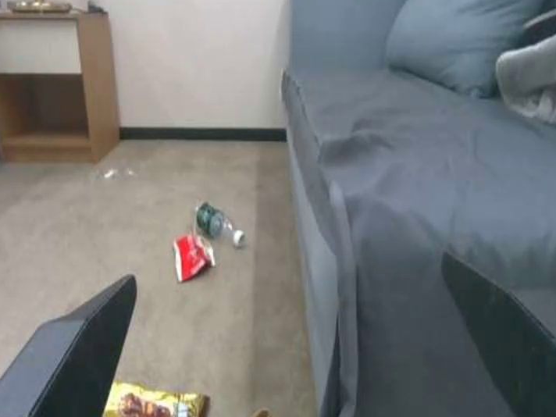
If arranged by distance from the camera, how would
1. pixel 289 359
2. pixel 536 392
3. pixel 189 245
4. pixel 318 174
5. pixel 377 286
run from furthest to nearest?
pixel 189 245
pixel 289 359
pixel 318 174
pixel 377 286
pixel 536 392

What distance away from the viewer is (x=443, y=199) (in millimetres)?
412

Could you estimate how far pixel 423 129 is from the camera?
675mm

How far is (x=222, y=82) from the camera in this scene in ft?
6.01

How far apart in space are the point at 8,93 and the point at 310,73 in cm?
128.6

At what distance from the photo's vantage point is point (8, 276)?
88.3 cm

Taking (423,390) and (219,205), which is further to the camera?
(219,205)

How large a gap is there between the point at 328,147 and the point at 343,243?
15.8cm

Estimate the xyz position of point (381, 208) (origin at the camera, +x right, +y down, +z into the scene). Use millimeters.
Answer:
(103, 1, 390)

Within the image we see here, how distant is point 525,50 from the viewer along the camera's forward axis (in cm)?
79.8

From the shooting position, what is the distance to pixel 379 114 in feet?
2.45

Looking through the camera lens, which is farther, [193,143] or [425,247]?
[193,143]

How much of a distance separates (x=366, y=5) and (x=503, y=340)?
164.6cm

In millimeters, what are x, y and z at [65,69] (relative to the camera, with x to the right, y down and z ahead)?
(-822, -403, 1463)

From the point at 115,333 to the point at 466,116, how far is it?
81.2 cm

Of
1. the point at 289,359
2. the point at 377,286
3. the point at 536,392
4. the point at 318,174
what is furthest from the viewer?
the point at 289,359

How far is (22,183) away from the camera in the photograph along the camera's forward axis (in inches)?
53.97

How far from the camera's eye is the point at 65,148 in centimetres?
156.2

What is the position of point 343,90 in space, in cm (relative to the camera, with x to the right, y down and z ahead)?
(16.4, -22.3, 99.5)

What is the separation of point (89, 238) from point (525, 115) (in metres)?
1.09

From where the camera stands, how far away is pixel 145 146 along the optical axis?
5.897 ft

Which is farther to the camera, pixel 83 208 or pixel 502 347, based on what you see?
pixel 83 208

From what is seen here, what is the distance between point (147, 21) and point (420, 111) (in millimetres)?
1377
